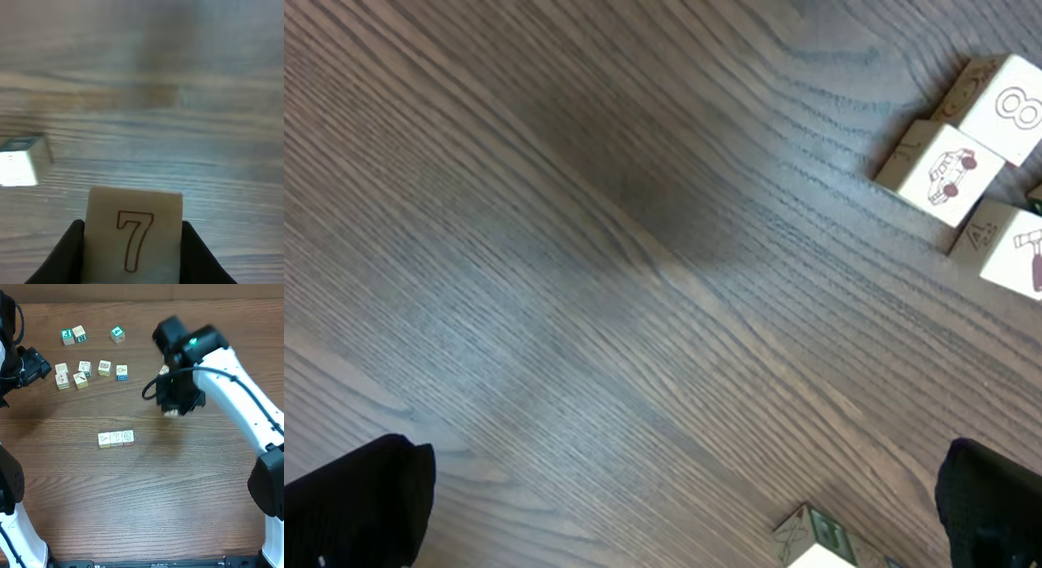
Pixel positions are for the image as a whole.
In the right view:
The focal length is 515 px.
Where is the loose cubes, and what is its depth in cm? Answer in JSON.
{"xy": [982, 150], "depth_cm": 19.3}
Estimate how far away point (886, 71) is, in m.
0.213
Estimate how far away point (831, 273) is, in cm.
24.4
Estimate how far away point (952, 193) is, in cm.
19.9
